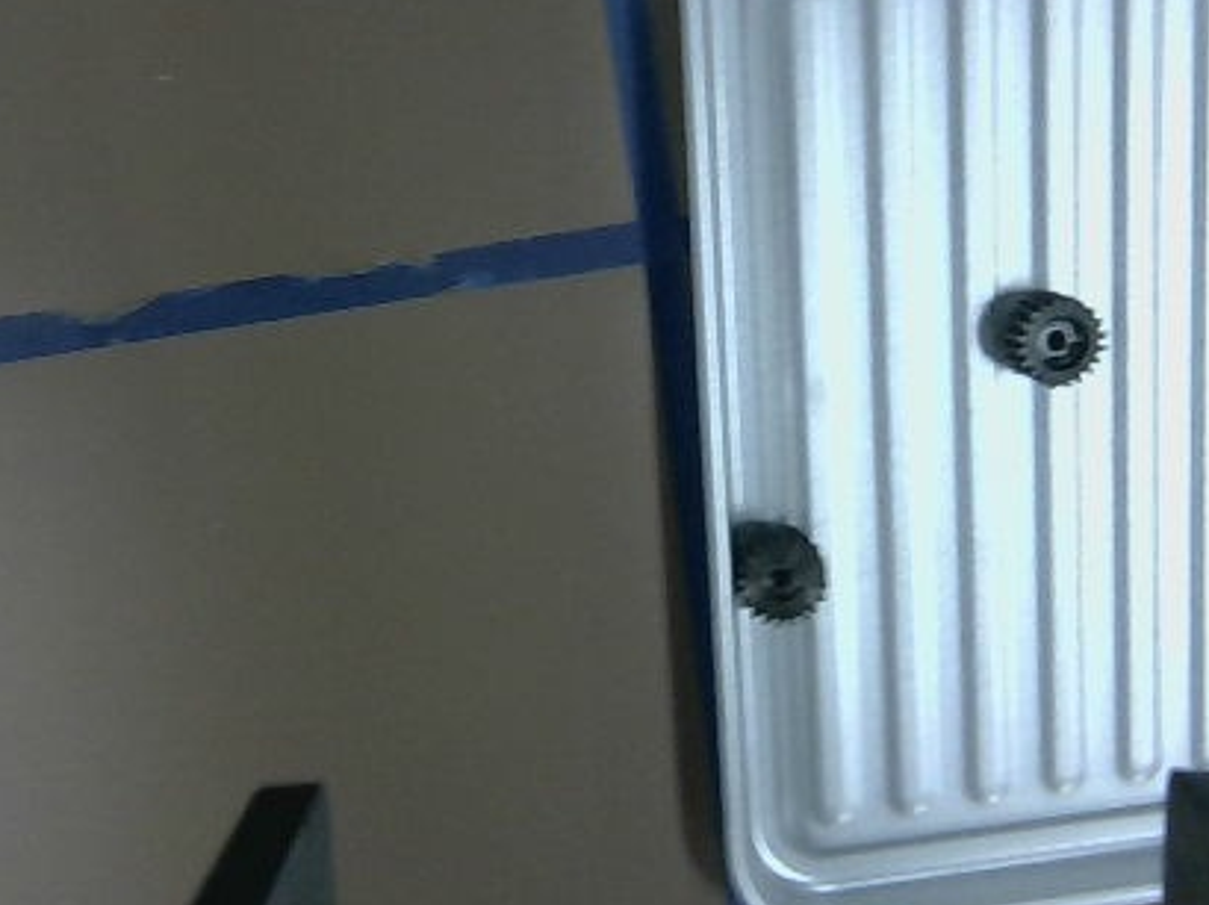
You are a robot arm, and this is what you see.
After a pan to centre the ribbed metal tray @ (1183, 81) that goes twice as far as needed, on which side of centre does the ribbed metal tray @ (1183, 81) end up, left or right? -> left
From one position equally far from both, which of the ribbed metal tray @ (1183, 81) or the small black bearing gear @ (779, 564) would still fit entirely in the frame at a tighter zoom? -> the small black bearing gear
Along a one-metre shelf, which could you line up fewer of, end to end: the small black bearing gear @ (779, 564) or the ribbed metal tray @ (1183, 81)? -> the ribbed metal tray
